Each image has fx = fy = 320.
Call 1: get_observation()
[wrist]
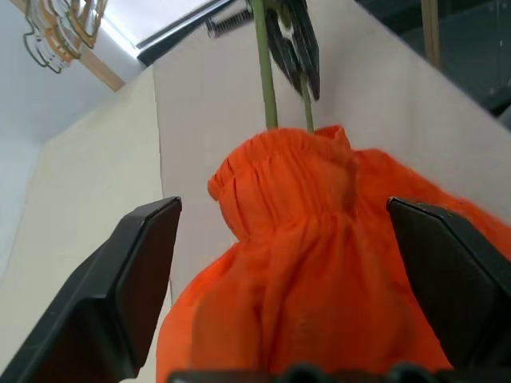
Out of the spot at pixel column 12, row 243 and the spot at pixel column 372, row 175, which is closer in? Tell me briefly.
Closer: the spot at pixel column 372, row 175

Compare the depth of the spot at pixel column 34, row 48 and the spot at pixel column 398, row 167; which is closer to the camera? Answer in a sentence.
The spot at pixel column 398, row 167 is in front.

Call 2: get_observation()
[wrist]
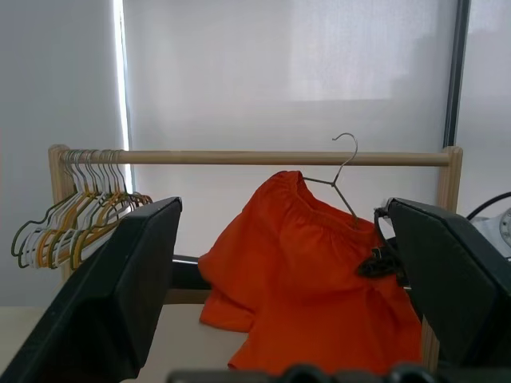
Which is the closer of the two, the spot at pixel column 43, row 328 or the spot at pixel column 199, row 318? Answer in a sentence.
The spot at pixel column 43, row 328 is in front.

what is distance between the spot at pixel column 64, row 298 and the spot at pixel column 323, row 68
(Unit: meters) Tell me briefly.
Roughly 1.062 m.

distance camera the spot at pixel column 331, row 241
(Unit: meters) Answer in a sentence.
The spot at pixel column 331, row 241 sits about 0.481 m away.

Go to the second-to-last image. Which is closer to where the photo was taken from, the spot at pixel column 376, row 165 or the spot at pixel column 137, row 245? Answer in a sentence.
It's the spot at pixel column 137, row 245.

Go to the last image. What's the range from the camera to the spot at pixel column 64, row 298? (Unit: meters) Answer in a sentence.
It's 0.061 m away.

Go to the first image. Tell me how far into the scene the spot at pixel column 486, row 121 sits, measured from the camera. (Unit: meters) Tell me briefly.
Maybe 0.284 m.

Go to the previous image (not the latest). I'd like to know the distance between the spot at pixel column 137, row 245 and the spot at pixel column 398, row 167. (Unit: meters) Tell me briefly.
Roughly 0.251 m.

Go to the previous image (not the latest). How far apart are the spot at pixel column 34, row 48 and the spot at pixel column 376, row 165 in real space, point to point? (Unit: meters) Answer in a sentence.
I get 0.752 m.

